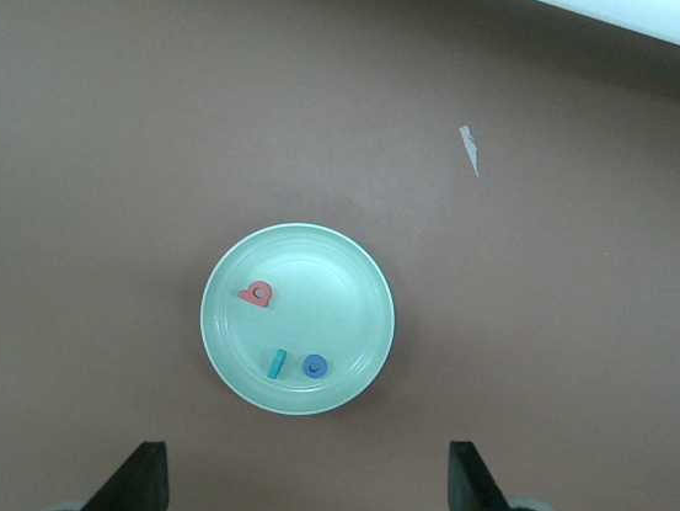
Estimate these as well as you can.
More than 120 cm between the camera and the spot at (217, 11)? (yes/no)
no

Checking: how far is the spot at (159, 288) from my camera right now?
51.2 cm

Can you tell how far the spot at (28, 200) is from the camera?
50.8 cm

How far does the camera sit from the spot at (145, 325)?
51.4 cm

